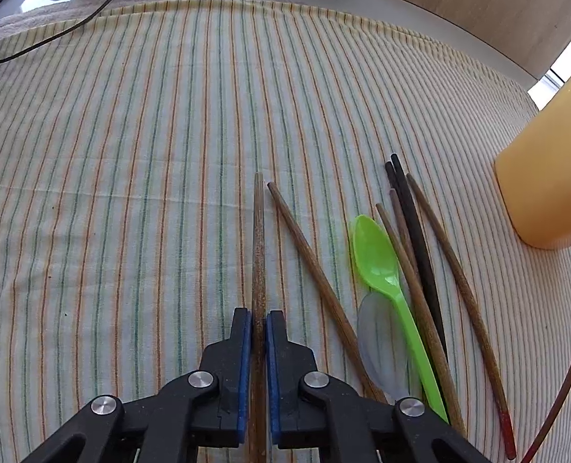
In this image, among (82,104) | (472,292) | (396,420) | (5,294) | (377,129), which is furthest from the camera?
(377,129)

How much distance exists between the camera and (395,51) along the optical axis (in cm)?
26.1

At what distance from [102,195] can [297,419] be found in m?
0.131

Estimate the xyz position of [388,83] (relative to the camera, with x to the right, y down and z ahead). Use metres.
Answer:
(0.088, -0.124, 0.230)

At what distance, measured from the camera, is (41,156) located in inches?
5.11

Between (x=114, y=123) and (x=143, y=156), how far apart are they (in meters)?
0.032

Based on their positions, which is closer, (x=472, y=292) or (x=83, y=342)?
(x=83, y=342)

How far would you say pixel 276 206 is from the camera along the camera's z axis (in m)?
0.156

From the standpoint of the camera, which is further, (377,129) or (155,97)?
(377,129)

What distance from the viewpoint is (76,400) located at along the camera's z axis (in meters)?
0.095

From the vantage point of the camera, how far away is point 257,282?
136mm

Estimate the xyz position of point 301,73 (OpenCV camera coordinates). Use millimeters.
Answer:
(13, -113, 203)

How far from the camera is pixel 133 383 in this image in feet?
0.349

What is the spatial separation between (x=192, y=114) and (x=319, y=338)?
13.8 cm

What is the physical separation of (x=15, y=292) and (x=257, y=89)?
18.2 centimetres

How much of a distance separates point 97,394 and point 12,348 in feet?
0.158

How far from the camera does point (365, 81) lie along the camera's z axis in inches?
8.70

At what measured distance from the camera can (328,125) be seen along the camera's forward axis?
0.189 meters

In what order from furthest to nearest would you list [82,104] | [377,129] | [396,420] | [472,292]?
[377,129], [472,292], [82,104], [396,420]

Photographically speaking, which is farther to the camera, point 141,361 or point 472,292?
point 472,292

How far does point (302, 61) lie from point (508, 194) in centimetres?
19.9

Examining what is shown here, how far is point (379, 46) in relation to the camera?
256mm

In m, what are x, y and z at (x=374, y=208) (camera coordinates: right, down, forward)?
(0.051, -0.014, 0.173)
